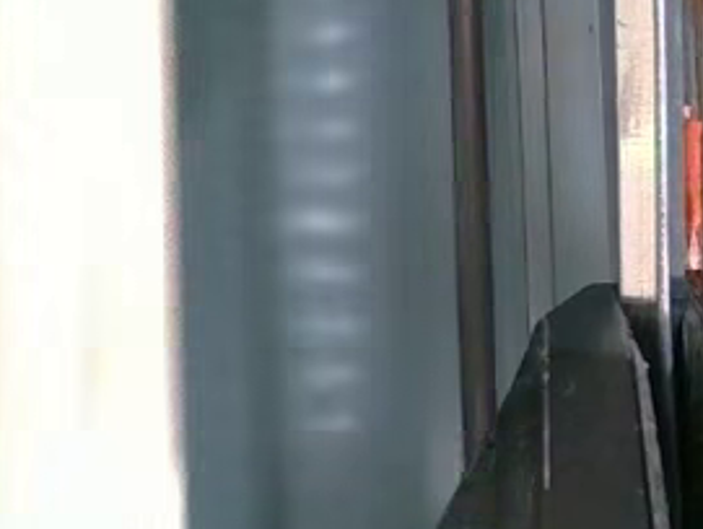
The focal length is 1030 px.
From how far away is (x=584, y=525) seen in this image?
62mm

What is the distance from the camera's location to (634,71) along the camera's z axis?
0.08m

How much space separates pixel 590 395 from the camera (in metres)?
0.07

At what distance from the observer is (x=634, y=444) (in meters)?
0.07

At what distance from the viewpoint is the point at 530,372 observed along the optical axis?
7.6cm
